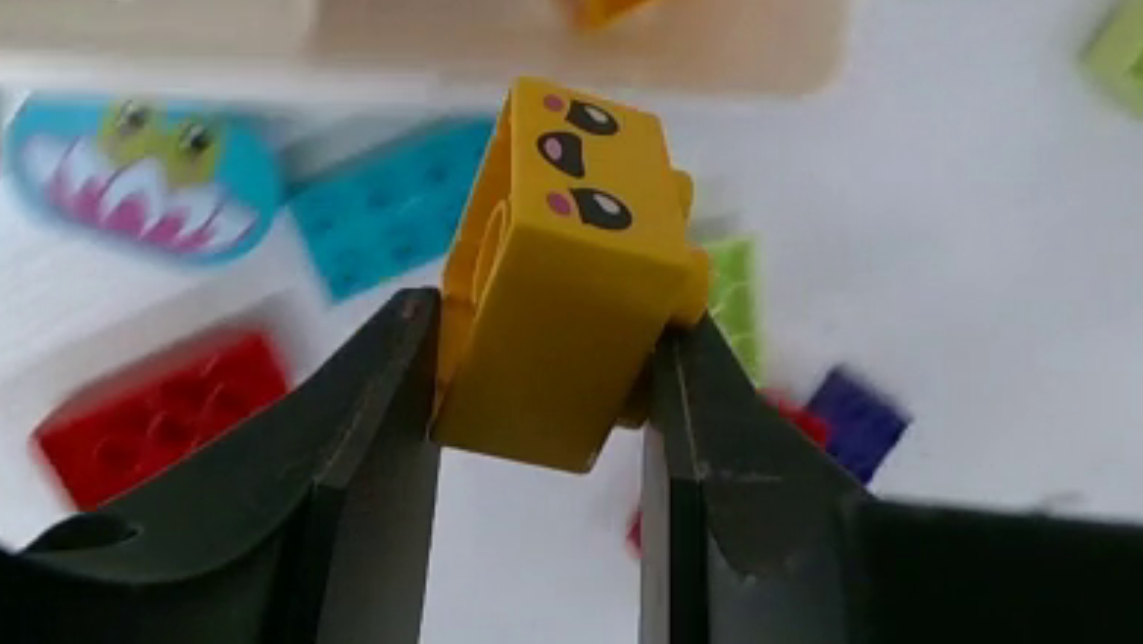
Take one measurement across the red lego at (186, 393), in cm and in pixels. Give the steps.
Real size ~ 6.3 cm
Edges: (53, 470), (273, 344)
Size in the image = sqrt((273 - 53)**2 + (470 - 344)**2) = 254 px
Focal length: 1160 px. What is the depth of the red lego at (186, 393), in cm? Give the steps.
Depth = focal length * real size / size in the image = 1160 * 6.3 / 254 = 28.8 cm
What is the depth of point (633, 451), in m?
0.092
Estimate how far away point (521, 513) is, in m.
0.346
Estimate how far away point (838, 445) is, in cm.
37.1
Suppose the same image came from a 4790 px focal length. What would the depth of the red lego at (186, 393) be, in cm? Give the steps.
Depth = focal length * real size / size in the image = 4790 * 6.3 / 254 = 118.8 cm
